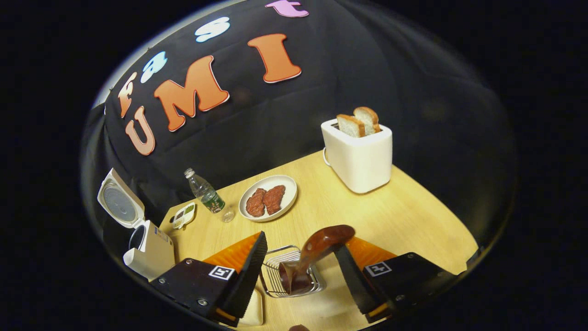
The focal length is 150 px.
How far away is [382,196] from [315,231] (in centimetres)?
19.1

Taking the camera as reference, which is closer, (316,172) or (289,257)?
(289,257)

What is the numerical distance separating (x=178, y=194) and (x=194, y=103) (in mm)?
596

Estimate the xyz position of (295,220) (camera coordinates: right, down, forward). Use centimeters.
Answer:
(0.0, 15.0, 35.5)

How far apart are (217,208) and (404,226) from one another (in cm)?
48.7

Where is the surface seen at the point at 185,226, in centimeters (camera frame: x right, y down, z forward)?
(-47.6, 28.7, 46.6)

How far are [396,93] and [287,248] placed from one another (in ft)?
2.819

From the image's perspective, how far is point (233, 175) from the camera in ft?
2.250

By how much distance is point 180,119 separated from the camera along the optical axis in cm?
49.2

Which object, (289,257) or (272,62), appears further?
(272,62)

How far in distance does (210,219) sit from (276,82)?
0.655 m

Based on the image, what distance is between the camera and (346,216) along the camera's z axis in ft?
1.021

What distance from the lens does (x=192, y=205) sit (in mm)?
573

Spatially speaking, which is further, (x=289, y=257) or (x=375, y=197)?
(x=375, y=197)

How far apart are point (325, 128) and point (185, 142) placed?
2.060 ft

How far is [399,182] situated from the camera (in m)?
0.328

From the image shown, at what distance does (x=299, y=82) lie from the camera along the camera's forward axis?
0.511m

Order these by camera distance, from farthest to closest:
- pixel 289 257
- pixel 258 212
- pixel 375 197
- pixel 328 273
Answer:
1. pixel 258 212
2. pixel 375 197
3. pixel 289 257
4. pixel 328 273

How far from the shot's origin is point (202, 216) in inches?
19.43

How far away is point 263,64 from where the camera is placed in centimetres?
45.0

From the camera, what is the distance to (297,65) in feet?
1.534

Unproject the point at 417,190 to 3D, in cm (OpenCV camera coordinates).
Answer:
(31.4, 6.3, 28.0)

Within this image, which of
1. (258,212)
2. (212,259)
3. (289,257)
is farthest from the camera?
(258,212)
